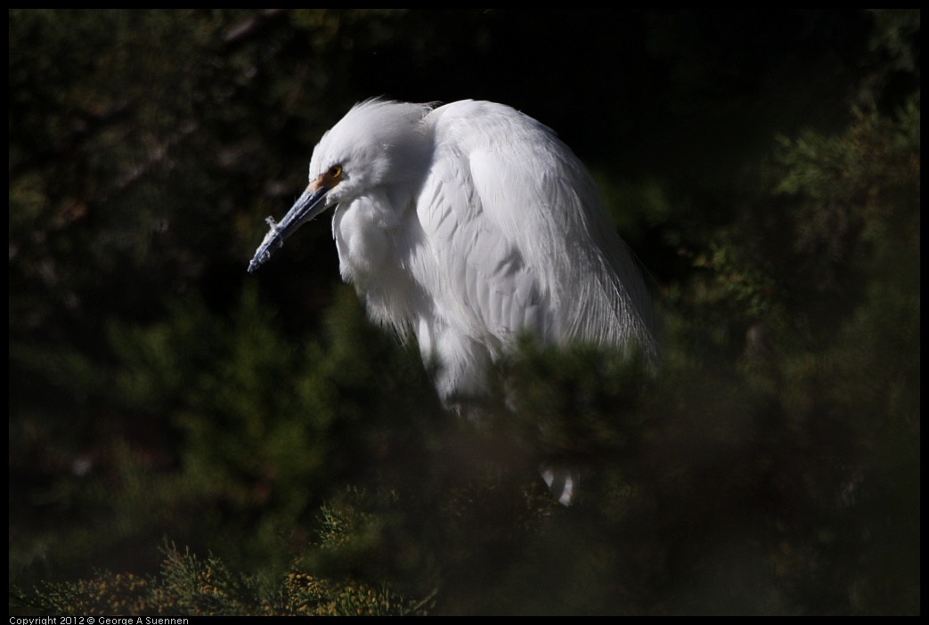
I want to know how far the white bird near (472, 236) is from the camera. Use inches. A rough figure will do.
31 inches.
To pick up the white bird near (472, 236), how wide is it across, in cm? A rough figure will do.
19 centimeters.
